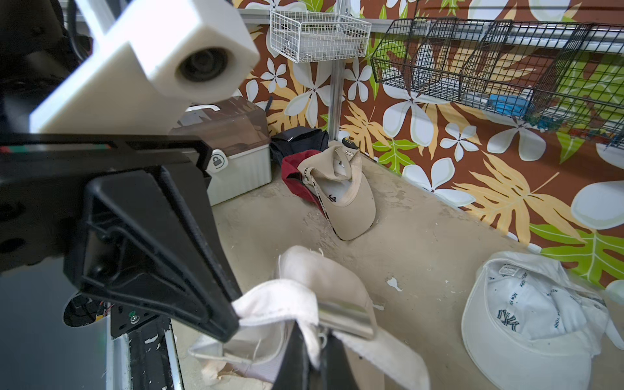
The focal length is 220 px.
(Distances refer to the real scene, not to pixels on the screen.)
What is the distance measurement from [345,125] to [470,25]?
504 mm

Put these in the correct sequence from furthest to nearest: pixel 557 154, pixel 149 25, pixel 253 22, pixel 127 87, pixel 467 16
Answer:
pixel 253 22, pixel 467 16, pixel 557 154, pixel 127 87, pixel 149 25

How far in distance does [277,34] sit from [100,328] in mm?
722

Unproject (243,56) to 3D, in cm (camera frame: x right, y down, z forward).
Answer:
(-2.5, -4.9, 8.3)

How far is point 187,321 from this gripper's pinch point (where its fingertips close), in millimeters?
60

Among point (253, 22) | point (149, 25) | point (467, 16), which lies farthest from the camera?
point (253, 22)

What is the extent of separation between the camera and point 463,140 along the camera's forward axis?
590 mm

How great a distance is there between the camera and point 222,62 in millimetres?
85

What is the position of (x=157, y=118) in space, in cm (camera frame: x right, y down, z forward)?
(-7.8, -3.6, 11.2)

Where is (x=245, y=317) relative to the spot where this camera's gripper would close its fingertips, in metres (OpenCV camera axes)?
(-0.030, 0.001, 0.003)

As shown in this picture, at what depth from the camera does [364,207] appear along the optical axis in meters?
0.552

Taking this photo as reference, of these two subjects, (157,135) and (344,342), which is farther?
(157,135)

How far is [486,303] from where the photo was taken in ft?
1.267

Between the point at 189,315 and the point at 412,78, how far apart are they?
71.7 cm

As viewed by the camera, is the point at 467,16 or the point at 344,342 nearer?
the point at 344,342

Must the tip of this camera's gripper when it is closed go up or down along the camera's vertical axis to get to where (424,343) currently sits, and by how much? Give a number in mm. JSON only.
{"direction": "down", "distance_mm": 181}

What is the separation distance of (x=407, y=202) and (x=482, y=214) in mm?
200

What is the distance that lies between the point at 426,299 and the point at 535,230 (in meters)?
0.351

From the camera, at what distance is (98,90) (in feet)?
0.269

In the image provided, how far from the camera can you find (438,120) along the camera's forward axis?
0.624 meters

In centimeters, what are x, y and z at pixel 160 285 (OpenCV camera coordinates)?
(-7.7, 4.3, 11.2)

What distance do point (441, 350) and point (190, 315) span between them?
0.415m

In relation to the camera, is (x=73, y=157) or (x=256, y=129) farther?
(x=256, y=129)

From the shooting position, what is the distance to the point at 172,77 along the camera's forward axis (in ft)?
0.247

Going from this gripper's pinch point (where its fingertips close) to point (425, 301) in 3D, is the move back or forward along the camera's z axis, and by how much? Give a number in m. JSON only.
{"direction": "forward", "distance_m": 0.324}

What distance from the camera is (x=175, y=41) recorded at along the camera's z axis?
6.6cm

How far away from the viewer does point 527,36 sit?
1.357 feet
